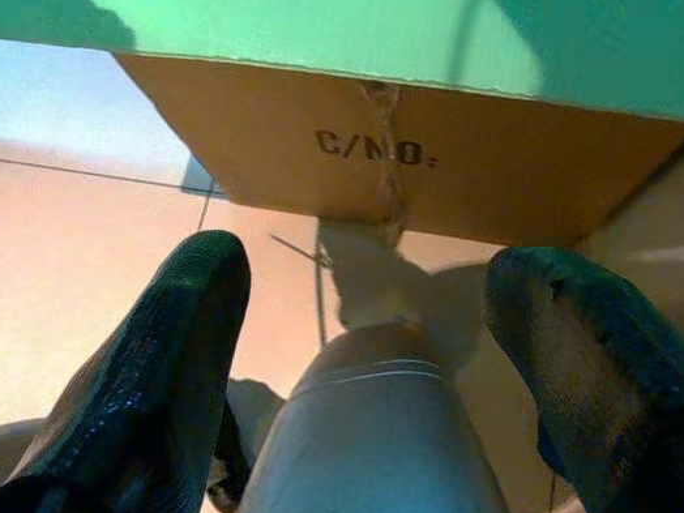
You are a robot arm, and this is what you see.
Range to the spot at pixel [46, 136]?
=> 836 millimeters
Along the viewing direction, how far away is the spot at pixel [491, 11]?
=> 206 millimeters
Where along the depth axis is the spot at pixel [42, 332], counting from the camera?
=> 762 millimeters
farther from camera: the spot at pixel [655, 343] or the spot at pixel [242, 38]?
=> The spot at pixel [242, 38]
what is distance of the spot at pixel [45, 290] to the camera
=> 776 millimeters
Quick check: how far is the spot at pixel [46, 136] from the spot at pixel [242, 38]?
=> 770 millimeters
